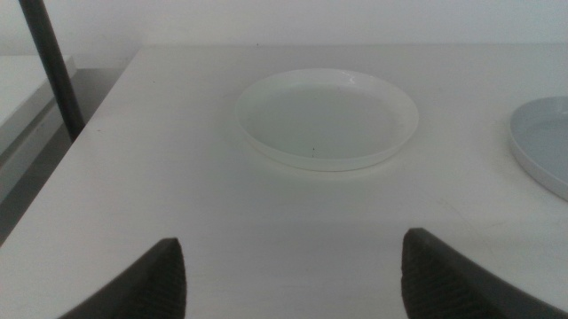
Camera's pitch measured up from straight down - 54 deg
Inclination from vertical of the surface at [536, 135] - 86 deg
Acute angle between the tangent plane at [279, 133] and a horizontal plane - 1 deg
